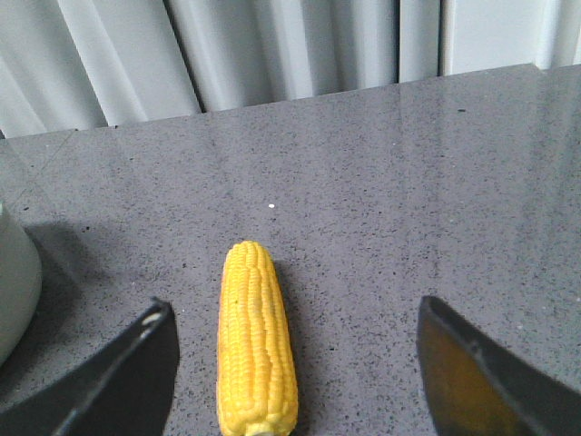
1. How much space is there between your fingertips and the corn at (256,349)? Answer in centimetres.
approximately 17.1 cm
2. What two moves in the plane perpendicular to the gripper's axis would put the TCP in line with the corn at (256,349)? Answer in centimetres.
2.2 cm to the left and 10.8 cm down
